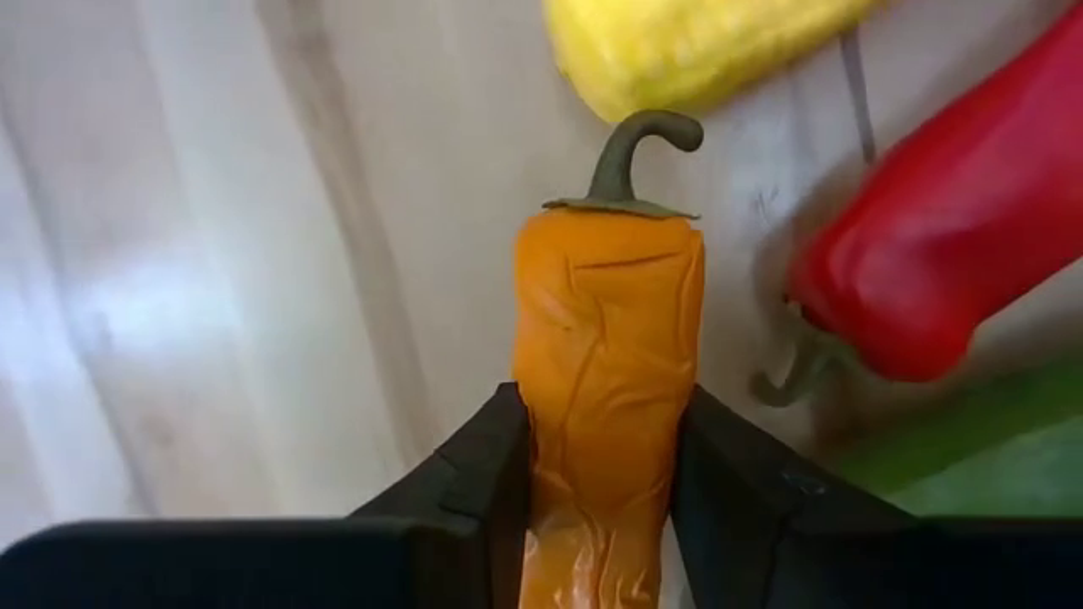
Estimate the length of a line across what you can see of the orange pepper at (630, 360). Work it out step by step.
Real size: about 2.9 cm
Opposite edges: (515, 357), (696, 362)
Apparent size = sqrt((696 - 515)^2 + (362 - 357)^2) = 181 px
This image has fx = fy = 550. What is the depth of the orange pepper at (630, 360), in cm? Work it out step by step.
Depth = focal length * real size / apparent size = 550 * 2.9 / 181 = 8.8 cm
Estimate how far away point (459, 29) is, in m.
0.132
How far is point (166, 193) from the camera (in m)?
0.155
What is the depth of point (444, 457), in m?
0.074
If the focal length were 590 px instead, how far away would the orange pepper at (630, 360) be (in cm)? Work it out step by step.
Depth = focal length * real size / apparent size = 590 * 2.9 / 181 = 9.5 cm
